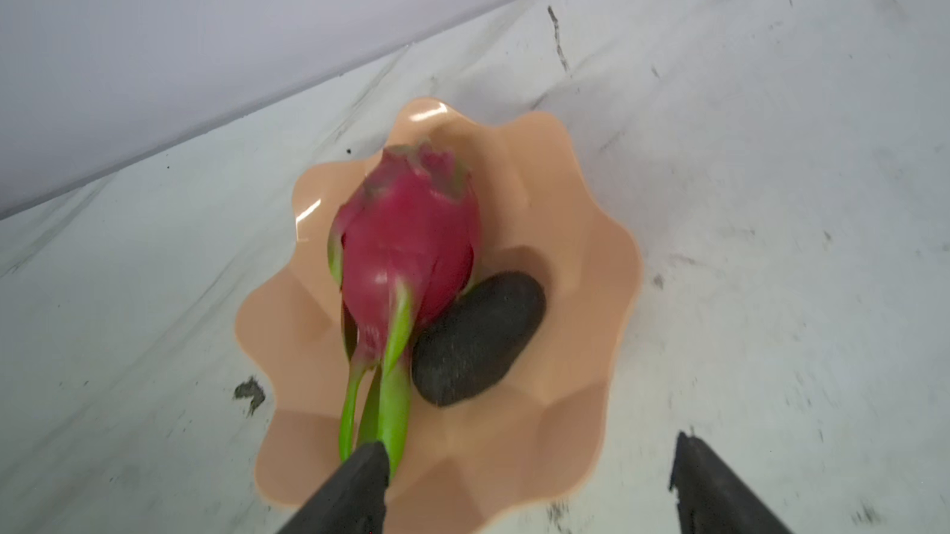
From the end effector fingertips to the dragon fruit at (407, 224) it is 6.4 inches.
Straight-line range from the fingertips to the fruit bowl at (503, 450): 6.1 inches.
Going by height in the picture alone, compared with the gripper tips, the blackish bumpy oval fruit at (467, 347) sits higher.
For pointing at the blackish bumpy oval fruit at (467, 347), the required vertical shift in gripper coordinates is down.
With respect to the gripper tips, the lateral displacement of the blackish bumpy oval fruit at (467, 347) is 1.4 inches left.
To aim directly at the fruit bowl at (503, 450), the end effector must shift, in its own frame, down.
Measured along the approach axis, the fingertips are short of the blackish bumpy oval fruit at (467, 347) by 4.8 inches.
